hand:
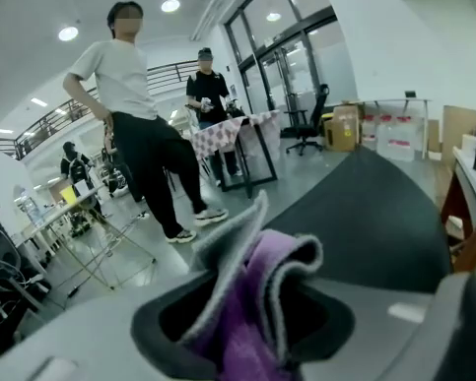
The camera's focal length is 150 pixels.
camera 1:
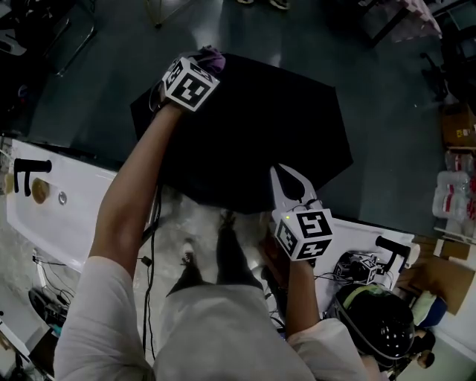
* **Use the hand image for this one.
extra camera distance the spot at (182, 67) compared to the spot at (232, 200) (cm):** 270
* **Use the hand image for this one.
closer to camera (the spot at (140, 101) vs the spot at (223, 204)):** spot at (140, 101)
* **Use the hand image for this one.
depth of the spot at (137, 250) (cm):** 115
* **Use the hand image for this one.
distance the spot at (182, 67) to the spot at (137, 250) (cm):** 590
